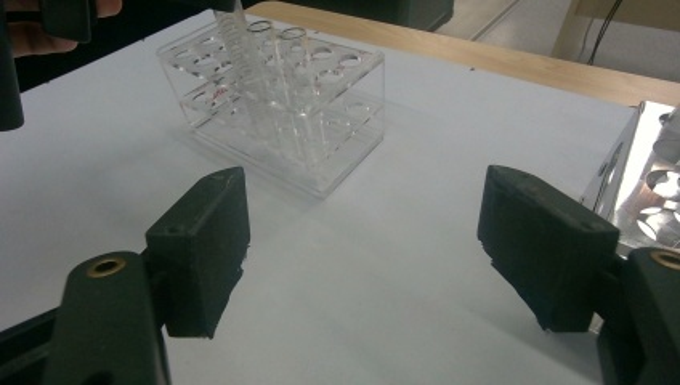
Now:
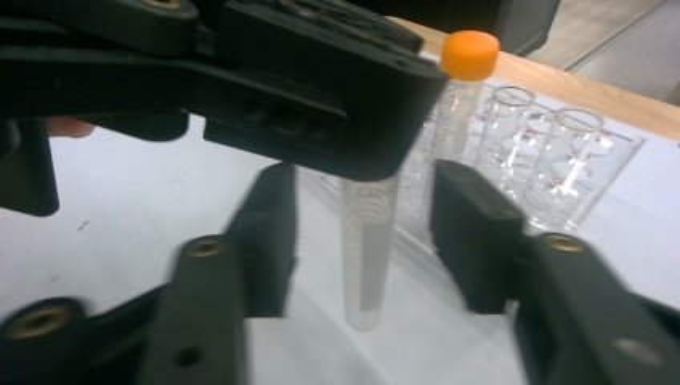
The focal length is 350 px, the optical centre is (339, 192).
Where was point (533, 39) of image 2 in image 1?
[442, 15]
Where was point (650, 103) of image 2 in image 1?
[469, 45]
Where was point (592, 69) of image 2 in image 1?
[496, 36]
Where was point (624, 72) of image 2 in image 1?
[523, 36]
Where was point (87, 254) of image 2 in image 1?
out of view
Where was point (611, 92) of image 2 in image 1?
[443, 40]
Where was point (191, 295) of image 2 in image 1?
on the gripper
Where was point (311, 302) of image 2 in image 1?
hidden
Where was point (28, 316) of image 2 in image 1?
on the gripper
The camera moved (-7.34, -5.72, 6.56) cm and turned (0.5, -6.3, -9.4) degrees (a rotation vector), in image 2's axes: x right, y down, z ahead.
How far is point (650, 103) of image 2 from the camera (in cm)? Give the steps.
Same point in image 1: (469, 45)
Lens distortion: small
Without the rotation = (469, 45) rotated by (-0.5, 6.3, 9.4) degrees = (538, 68)
Shift in x = 538 - 650 = -112 px
Pixels from centre = 538 - 339 = 199 px
Depth = (focal length * move right - pixels from centre * move ahead) / shift = (350 * (-7.34) - 199 * 6.56) / (-112) = (-2569 - 1305.44) / (-112) = -3874.44 / (-112) = 34.6 cm
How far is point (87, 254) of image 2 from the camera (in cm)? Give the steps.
Same point in image 1: out of view, so can't triangulate
Estimated depth: about 22.0 cm
